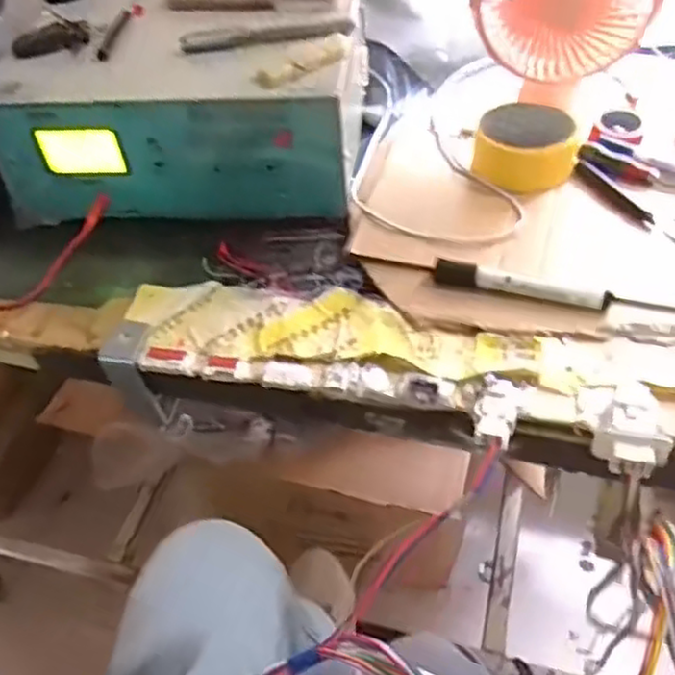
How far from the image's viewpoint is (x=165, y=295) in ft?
1.879

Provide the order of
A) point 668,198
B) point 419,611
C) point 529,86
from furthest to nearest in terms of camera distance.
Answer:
point 419,611
point 529,86
point 668,198

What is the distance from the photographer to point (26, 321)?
588 millimetres

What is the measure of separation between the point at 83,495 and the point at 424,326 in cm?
99.9

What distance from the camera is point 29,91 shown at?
605mm

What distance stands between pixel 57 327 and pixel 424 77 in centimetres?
46.9

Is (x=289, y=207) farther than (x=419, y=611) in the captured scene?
No

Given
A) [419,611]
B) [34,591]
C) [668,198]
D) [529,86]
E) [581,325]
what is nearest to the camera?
[581,325]

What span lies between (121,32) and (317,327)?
0.338 metres

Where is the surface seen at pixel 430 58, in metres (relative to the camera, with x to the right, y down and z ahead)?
(0.103, -0.310, 0.781)

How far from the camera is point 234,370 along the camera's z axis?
50.7 centimetres

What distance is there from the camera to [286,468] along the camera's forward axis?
2.779 feet

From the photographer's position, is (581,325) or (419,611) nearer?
(581,325)

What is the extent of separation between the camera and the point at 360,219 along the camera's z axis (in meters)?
0.608

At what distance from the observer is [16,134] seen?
593 millimetres

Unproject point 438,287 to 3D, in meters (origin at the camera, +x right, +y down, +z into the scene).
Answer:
(0.079, -0.039, 0.546)

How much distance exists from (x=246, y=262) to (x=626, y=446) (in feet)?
1.142

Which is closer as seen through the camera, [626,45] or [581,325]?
[581,325]

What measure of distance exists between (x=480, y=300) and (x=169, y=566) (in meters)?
0.306

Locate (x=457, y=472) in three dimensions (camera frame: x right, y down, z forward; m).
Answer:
(0.141, 0.159, 0.814)

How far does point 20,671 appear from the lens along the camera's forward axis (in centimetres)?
100.9

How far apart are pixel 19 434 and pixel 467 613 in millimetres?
864

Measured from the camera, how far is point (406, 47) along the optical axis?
79.0 centimetres
